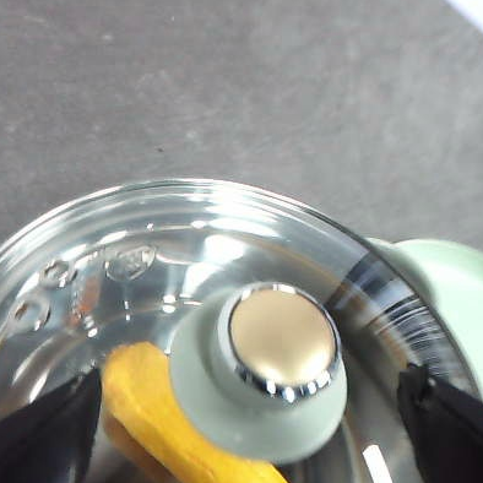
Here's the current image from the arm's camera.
Input: Please estimate how far the lid at pixel [157, 296] lies ahead of the gripper tips along its pointing axis. [centimeters]
Output: Around 18.7 cm to go.
Input: Is the arm lined up on the lid at pixel [157, 296], give or take 4 cm?
Output: Nope.
